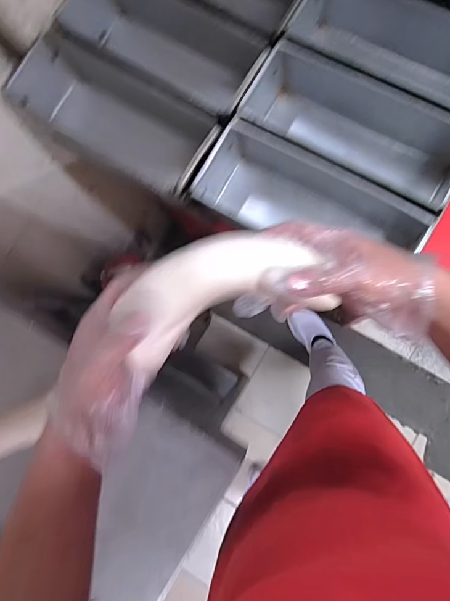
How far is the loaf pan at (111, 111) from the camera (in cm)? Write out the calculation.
Opposite edges: (17, 66), (194, 159)
Actual size ≈ 32.3 cm
Size in the image = sqrt((194 - 17)^2 + (159 - 66)^2) = 200 px
Focal length ≈ 360 px
Distance = focal length * actual size / size in the image = 360 * 32.3 / 200 = 58.1 cm
